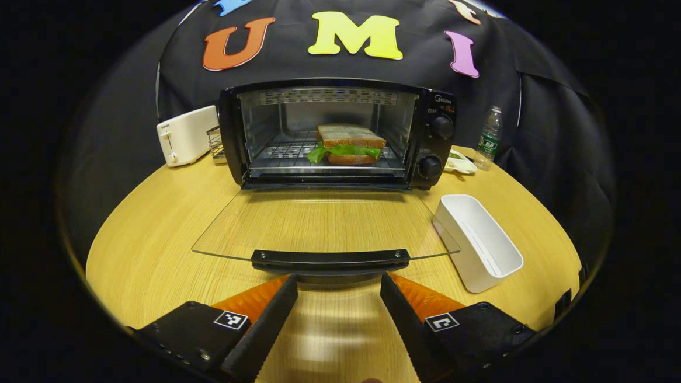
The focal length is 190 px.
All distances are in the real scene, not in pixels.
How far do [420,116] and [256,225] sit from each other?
261 millimetres

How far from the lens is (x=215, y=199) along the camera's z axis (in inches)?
10.17

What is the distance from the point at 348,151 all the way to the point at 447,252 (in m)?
0.206

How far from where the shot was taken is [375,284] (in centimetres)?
15.6

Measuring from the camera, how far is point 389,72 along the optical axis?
48.2 centimetres

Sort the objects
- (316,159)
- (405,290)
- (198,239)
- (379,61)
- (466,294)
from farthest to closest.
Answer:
(379,61) → (316,159) → (198,239) → (466,294) → (405,290)

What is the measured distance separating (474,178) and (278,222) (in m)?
0.410

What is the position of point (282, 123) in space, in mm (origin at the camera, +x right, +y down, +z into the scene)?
(-139, -185, 404)

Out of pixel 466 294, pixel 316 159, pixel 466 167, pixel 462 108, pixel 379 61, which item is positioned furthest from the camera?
pixel 462 108

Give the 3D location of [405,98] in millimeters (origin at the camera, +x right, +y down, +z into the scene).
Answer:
(93, -156, 230)

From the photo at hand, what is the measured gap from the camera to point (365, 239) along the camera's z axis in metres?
0.204

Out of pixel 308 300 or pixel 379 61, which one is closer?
pixel 308 300

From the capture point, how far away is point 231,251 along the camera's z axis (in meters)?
0.175

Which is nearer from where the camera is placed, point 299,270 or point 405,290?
point 405,290

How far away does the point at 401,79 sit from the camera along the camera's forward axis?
49.5 centimetres

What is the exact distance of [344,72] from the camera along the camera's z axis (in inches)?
18.99

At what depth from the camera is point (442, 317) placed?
60mm

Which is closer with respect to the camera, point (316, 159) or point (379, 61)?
point (316, 159)

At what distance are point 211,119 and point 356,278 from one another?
607 millimetres

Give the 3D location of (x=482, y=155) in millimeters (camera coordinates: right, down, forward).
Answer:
(368, -113, 375)

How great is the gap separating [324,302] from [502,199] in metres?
0.387

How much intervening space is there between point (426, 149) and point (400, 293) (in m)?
0.207

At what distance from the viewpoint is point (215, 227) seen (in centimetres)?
20.6
